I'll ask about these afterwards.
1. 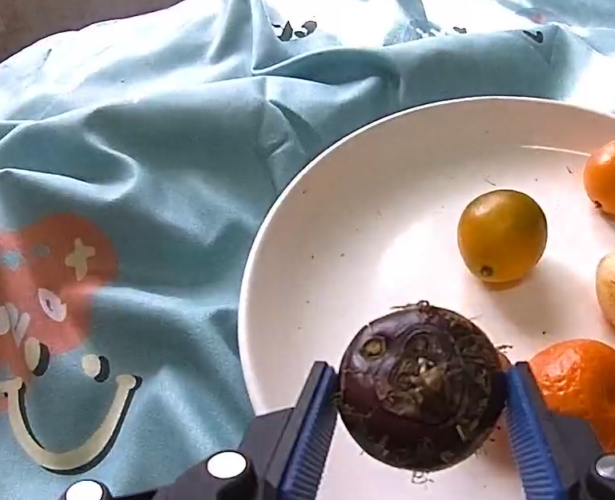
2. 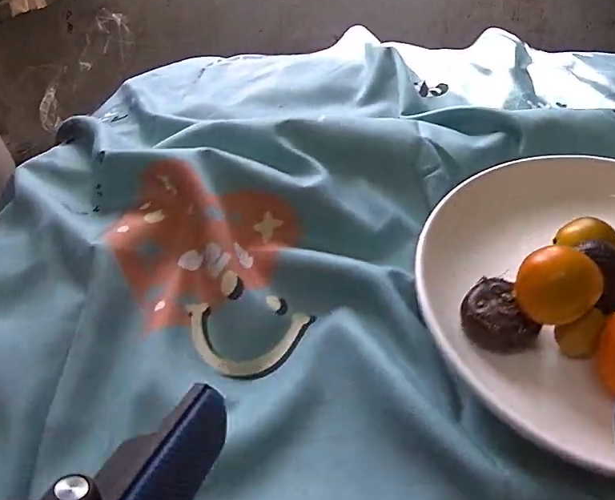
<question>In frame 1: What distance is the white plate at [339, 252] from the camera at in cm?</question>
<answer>21.8 cm from the camera.</answer>
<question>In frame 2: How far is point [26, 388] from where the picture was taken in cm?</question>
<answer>It's about 22.8 cm away.</answer>
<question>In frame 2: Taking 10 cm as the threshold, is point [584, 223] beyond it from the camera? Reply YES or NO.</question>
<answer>YES.</answer>
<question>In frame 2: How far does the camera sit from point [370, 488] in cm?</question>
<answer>Depth: 19.5 cm.</answer>
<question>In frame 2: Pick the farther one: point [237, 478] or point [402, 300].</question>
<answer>Point [402, 300] is further.</answer>
